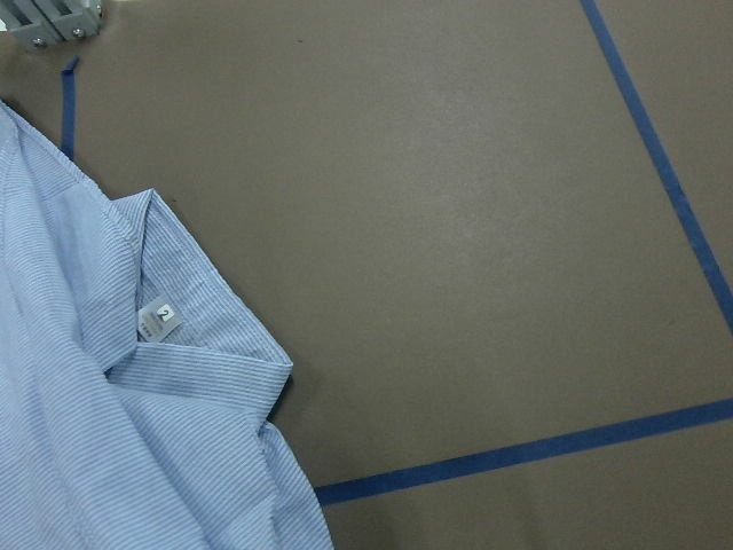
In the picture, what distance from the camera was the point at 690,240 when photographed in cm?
31.7

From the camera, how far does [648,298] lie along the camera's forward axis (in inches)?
12.12

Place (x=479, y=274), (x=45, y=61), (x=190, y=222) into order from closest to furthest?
(x=479, y=274), (x=190, y=222), (x=45, y=61)

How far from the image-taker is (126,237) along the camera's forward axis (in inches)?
13.81

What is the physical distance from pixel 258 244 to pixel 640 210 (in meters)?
0.242

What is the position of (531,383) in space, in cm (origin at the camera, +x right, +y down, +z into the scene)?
(9.2, 6.2, 29.8)

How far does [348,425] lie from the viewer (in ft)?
0.984

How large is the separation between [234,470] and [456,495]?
12.2cm

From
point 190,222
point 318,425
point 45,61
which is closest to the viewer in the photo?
point 318,425

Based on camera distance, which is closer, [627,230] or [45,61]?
[627,230]

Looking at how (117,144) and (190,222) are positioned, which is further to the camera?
(117,144)

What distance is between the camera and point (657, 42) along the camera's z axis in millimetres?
369

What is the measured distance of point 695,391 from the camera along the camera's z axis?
288mm

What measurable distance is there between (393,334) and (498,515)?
0.112 m

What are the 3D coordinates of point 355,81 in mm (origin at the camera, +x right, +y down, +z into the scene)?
(-9, -139, 386)

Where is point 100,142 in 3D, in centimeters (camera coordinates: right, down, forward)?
(-19.8, -9.7, 39.2)

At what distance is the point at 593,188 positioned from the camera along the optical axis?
336 millimetres

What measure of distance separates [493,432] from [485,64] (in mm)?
253

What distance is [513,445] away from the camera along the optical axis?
287mm

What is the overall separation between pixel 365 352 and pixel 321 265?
0.210 feet

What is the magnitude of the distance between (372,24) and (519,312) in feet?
0.807

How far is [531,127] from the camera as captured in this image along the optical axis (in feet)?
1.169
